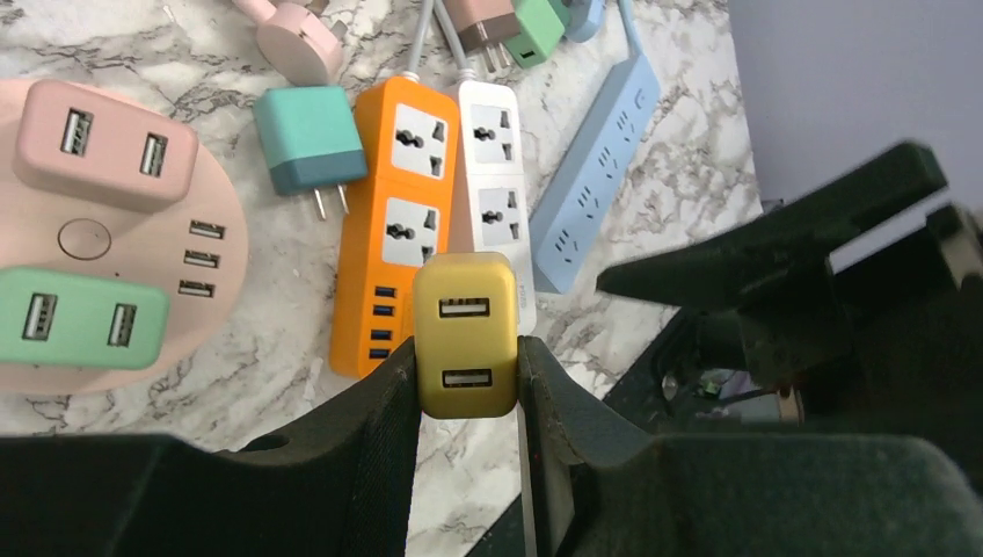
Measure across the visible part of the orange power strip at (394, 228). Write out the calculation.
Physical span: about 5.6 cm
Opposite edges: (343, 223), (448, 234)
Span in the image = sqrt((448 - 343)^2 + (234 - 223)^2) = 106 px
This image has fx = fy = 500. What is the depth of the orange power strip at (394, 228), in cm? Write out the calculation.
Distance = focal length * physical span / span in the image = 500 * 5.6 / 106 = 26.4 cm
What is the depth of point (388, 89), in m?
0.254
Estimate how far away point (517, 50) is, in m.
0.347
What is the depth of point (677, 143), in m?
0.530
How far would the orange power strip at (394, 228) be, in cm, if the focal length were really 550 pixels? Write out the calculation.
Distance = focal length * physical span / span in the image = 550 * 5.6 / 106 = 29.1 cm
